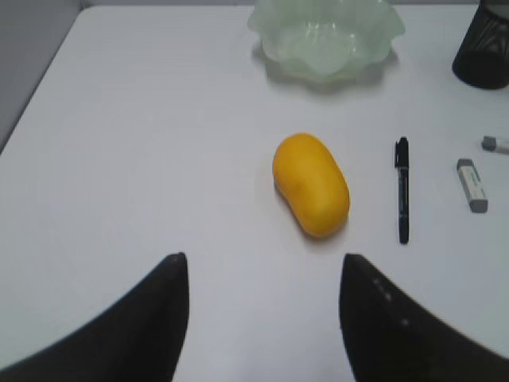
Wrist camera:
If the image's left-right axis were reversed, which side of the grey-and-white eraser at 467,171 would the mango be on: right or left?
Right.
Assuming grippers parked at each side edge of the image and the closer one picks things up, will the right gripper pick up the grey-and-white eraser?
Yes.
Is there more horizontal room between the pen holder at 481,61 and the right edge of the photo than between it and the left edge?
No.
